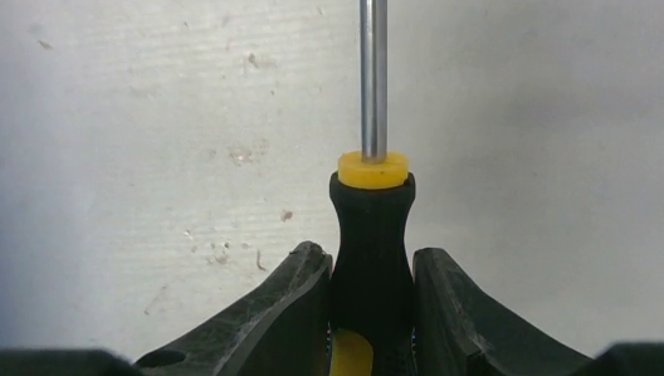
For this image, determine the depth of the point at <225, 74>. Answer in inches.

Approximately 9.8 inches

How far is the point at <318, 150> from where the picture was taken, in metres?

Approximately 0.255 metres

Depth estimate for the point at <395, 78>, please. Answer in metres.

Approximately 0.242 metres

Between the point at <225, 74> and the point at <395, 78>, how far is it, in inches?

Approximately 3.0 inches

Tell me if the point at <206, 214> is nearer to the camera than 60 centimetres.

Yes

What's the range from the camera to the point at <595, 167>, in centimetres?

Approximately 24.4 centimetres

